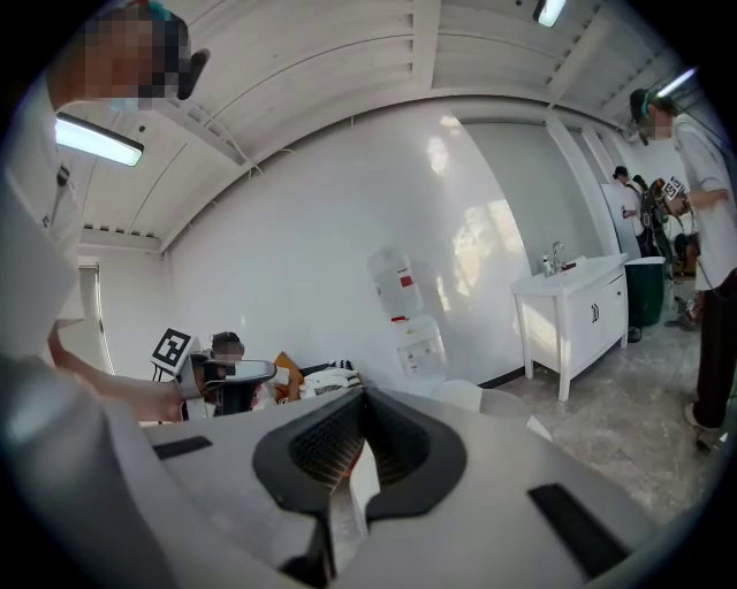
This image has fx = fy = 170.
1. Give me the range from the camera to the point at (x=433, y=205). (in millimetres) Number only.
1198
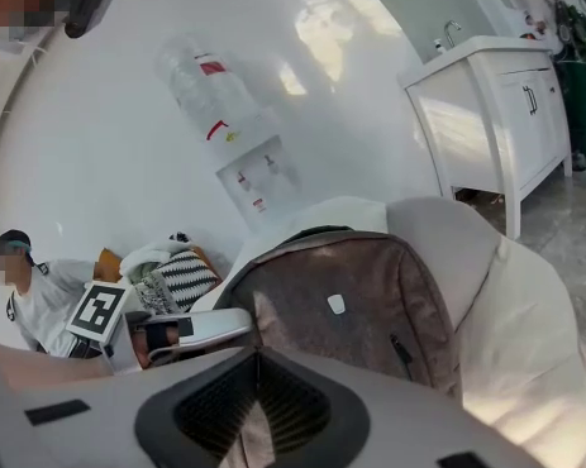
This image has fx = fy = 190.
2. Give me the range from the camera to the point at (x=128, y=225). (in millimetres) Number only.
896
